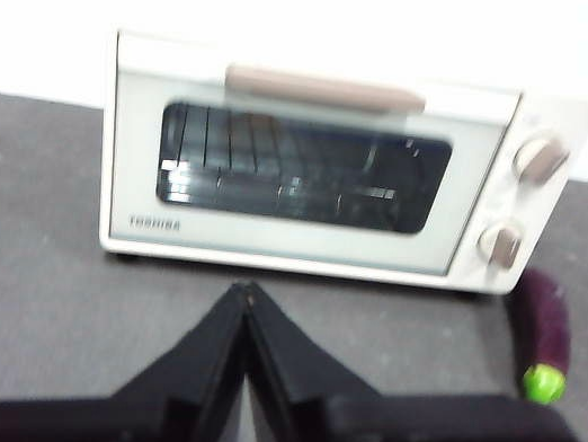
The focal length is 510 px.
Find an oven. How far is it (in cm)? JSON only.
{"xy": [219, 171], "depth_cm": 39.3}
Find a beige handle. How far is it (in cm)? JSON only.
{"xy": [261, 81], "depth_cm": 34.1}
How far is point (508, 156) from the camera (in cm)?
38.9
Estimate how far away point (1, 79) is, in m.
0.764
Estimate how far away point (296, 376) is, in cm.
8.4
